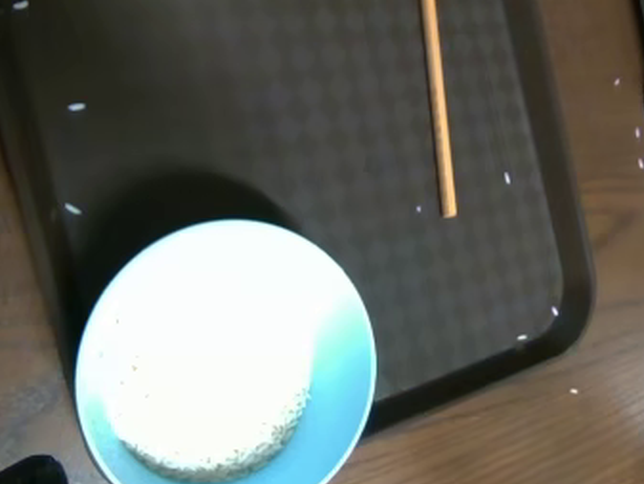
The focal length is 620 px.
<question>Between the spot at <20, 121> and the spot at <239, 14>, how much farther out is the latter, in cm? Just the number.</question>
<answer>4.6</answer>
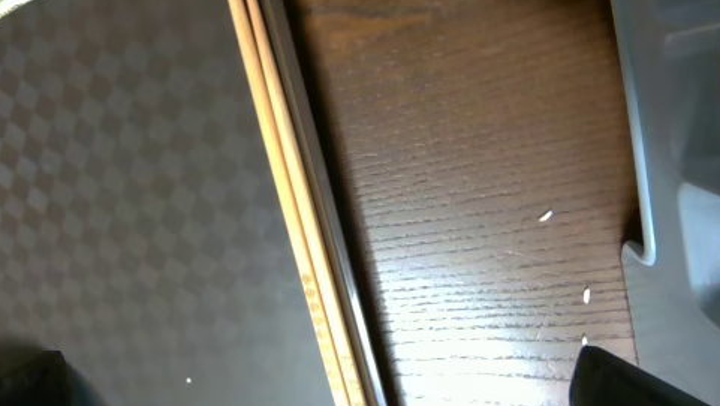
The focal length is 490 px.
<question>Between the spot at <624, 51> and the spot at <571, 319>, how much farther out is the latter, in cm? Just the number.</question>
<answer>6.3</answer>
